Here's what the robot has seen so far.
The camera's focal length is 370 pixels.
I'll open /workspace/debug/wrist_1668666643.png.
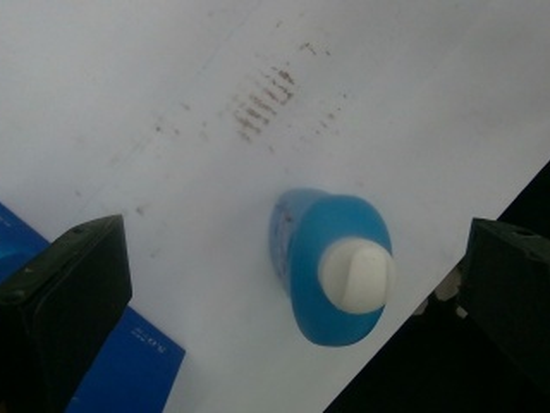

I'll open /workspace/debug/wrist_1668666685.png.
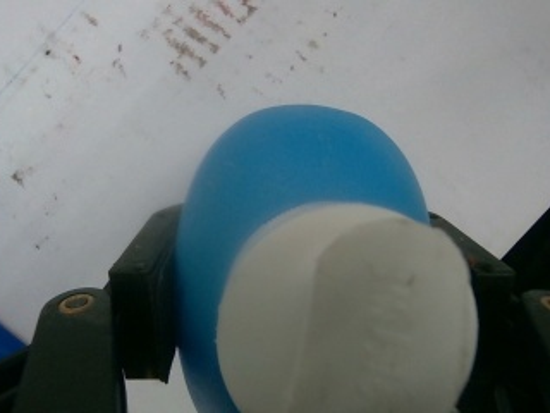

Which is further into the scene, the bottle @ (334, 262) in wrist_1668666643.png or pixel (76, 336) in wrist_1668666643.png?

the bottle @ (334, 262) in wrist_1668666643.png

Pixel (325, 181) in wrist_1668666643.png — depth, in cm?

34.9 cm

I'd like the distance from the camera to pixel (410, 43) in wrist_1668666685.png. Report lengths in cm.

23.6 cm

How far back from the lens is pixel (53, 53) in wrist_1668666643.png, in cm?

32.3 cm

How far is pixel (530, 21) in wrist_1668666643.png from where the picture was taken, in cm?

35.8 cm

